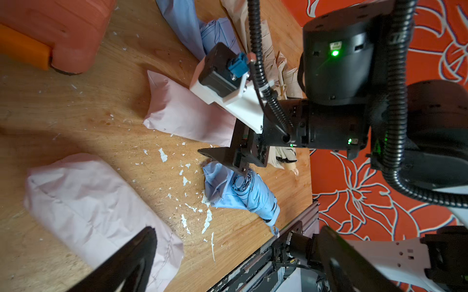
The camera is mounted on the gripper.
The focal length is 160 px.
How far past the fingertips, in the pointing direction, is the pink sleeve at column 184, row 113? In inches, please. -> 5.9 inches
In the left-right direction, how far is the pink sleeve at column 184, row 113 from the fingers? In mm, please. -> left by 70 millimeters
